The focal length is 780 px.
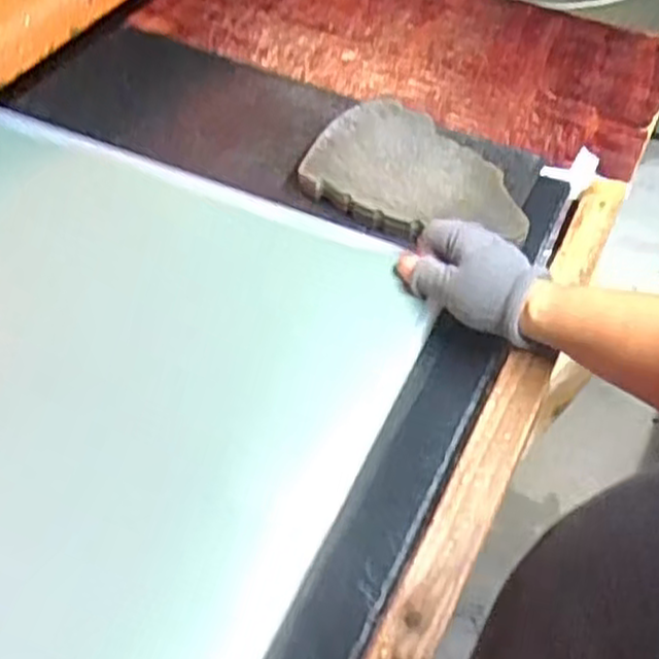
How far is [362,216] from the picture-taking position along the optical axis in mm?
642

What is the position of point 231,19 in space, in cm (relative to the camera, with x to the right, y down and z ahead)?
(-9.7, -31.5, 85.4)

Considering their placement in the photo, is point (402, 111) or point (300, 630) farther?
point (402, 111)

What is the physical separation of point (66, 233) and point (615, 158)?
477 mm

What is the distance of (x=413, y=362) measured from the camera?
0.558 meters

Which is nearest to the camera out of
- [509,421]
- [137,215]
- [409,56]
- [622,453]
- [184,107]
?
[509,421]

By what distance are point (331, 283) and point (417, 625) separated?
276 millimetres

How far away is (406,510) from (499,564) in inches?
39.04

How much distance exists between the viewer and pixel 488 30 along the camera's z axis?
83.1 cm

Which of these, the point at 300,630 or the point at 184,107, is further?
the point at 184,107

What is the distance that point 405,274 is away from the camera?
569mm

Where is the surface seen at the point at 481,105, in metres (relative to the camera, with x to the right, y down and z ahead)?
(0.147, -0.213, 0.763)

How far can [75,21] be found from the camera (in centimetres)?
68.4

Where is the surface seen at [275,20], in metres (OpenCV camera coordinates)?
(-0.053, -0.318, 0.859)

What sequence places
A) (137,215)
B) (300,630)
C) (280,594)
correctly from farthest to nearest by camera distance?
(137,215)
(280,594)
(300,630)

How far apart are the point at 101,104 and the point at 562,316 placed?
0.462 metres

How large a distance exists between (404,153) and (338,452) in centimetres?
25.4

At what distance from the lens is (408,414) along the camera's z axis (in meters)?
0.535

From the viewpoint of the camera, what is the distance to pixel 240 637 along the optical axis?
55.4 centimetres

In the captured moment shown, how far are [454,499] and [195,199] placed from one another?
321 millimetres

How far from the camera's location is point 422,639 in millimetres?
415

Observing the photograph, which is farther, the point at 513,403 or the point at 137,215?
the point at 137,215

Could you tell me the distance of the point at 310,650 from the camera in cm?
43.3
